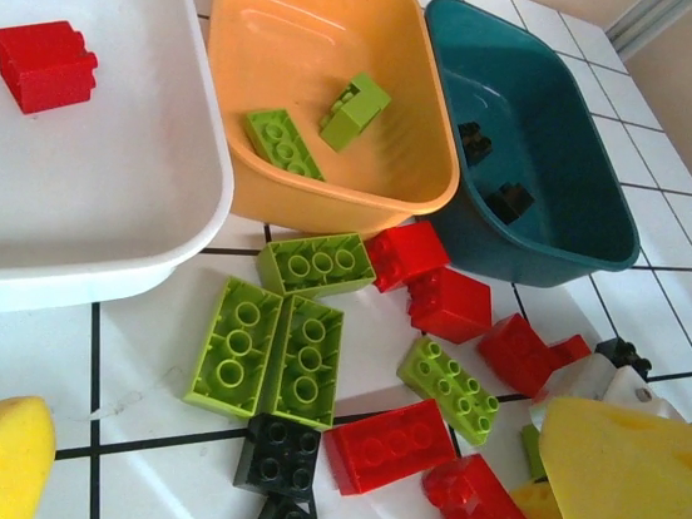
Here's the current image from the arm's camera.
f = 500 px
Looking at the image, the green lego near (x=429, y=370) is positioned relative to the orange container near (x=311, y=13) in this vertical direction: down.
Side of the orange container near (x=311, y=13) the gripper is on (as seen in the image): left
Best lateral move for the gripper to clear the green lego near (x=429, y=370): left.
